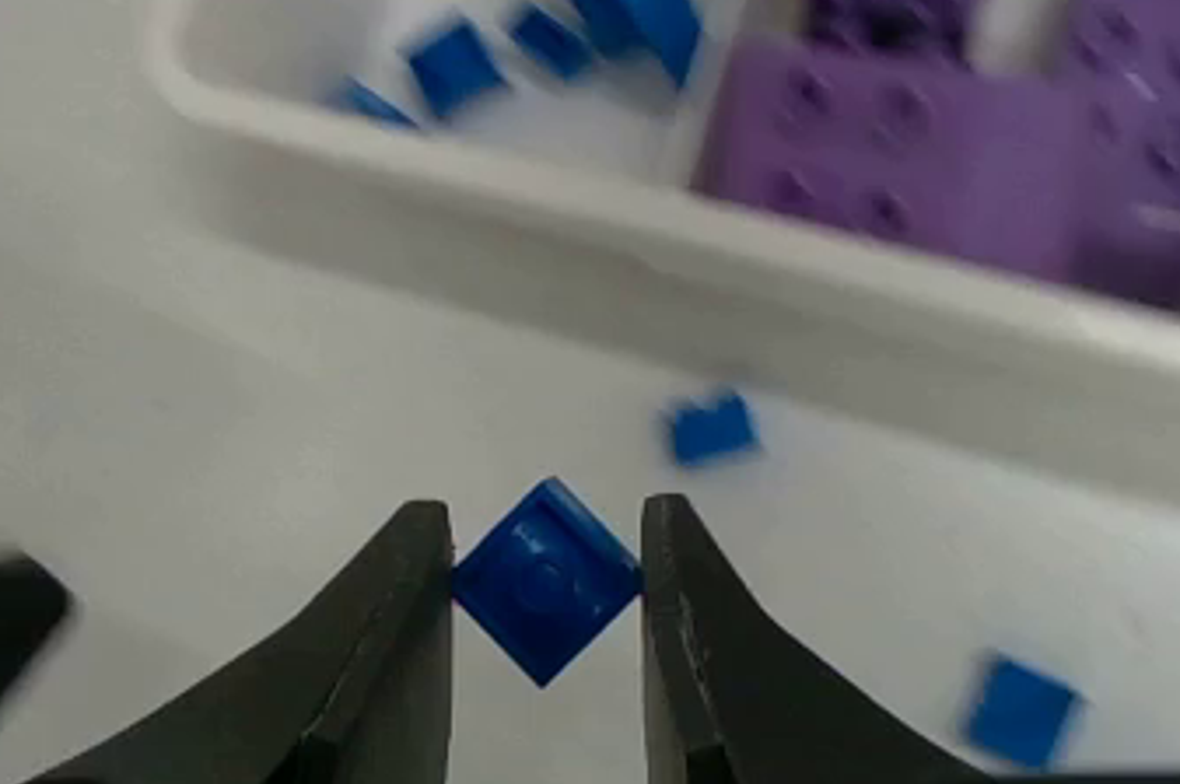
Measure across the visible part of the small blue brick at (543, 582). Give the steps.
Physical size ≈ 1.6 cm
Endpoints: (492, 634), (601, 525)
Apparent size = sqrt((601 - 492)^2 + (634 - 525)^2) = 154 px
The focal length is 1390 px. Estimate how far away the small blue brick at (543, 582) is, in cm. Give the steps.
Distance from the camera = focal length * physical size / apparent size = 1390 * 1.6 / 154 = 14.4 cm
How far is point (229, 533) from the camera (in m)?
0.281
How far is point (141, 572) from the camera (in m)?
0.284
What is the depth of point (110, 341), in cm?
29.5
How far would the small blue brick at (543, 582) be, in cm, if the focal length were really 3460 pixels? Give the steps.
Distance from the camera = focal length * physical size / apparent size = 3460 * 1.6 / 154 = 35.9 cm
